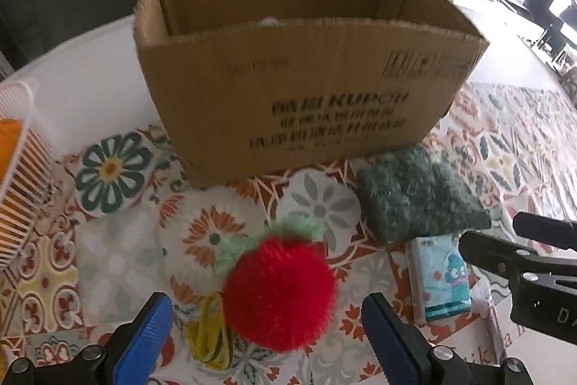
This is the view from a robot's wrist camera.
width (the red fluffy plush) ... 2.9 inches
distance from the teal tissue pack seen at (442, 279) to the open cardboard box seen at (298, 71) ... 7.5 inches
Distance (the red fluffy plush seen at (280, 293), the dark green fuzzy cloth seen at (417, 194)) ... 6.0 inches
